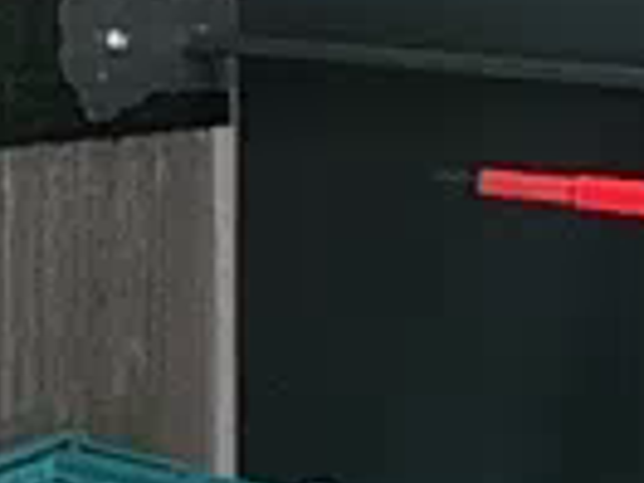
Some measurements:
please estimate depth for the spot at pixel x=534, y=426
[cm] 47.0 cm or so.
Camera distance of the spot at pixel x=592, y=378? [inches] Its depth is about 17.7 in.
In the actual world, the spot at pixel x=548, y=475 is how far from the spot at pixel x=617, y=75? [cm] About 18.9 cm.
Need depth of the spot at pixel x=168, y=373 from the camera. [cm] Maybe 52.7 cm.
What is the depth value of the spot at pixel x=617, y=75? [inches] About 15.2 in from the camera.
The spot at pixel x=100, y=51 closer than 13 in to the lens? No
